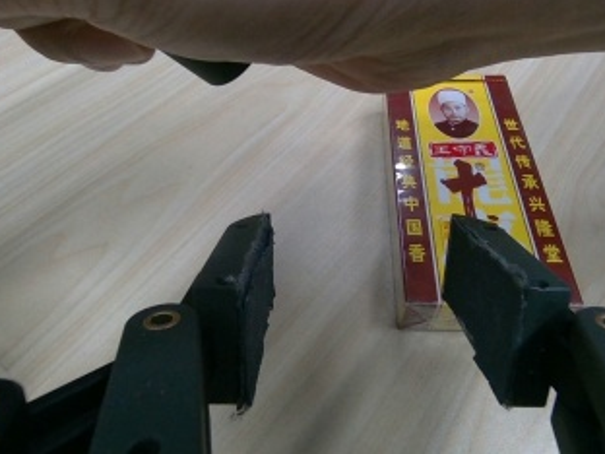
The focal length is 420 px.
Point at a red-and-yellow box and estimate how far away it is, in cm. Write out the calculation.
Position in the image: (462, 162)
Edges: (392, 214), (541, 187)
Apparent size = sqrt((541 - 392)^2 + (214 - 187)^2) = 151 px
Physical size: about 5.9 cm
Depth = focal length * physical size / apparent size = 420 * 5.9 / 151 = 16.4 cm
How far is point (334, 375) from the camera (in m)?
0.15
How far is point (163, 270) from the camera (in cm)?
17.6
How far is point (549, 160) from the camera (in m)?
0.20
